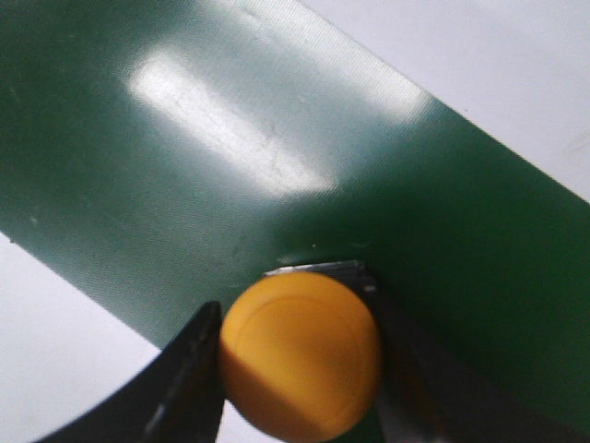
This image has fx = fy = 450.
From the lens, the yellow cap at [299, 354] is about 9.4 centimeters away.
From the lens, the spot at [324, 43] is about 17.7 centimeters away.
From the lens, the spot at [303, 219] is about 17.9 centimeters away.
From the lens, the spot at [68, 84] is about 18.4 centimeters away.
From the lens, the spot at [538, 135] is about 24.2 centimeters away.
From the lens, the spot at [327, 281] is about 10.1 centimeters away.
